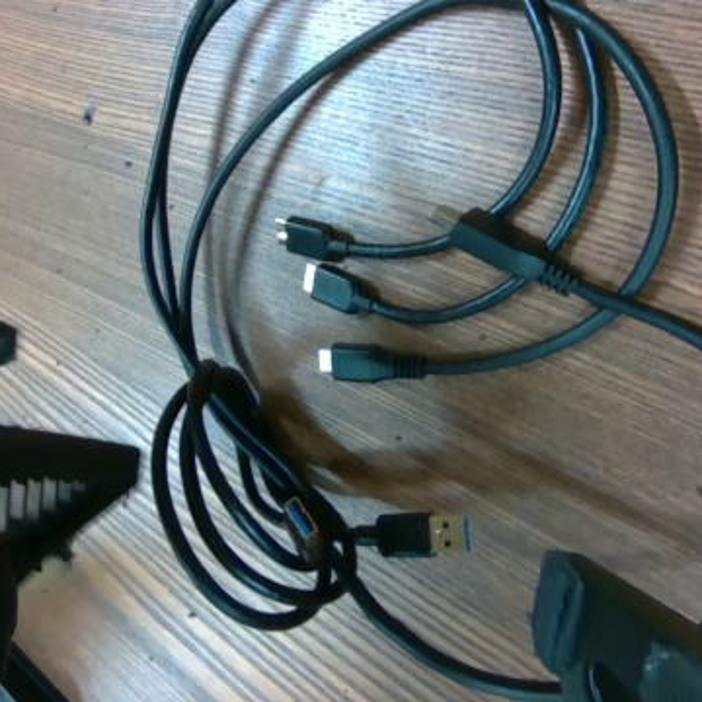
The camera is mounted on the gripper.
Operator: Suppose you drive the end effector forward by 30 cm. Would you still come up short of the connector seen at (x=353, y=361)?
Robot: No.
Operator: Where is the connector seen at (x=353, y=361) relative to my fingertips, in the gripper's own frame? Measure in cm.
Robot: 2.7 cm right / 3.7 cm down / 15.5 cm forward.
